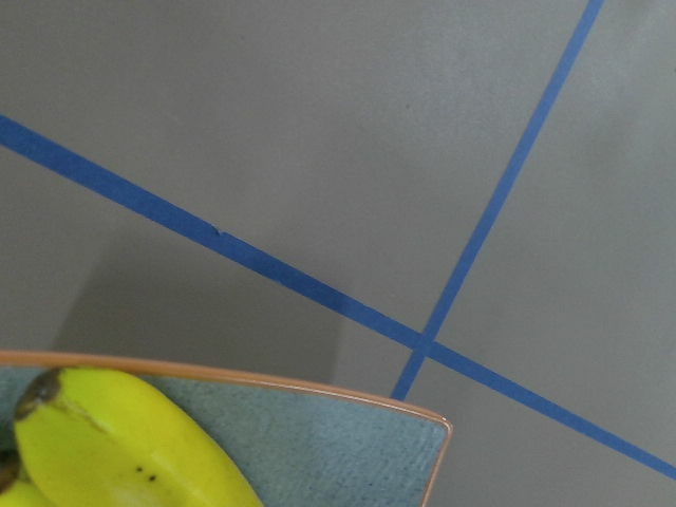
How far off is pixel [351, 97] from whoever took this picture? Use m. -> Looks like 0.238 m.
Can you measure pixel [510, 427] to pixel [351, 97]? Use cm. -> The distance is about 23.4 cm.
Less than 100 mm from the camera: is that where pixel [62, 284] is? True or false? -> False.
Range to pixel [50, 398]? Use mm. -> 134 mm or so.
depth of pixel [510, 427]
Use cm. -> It's about 32.3 cm away.
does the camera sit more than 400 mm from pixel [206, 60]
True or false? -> False.
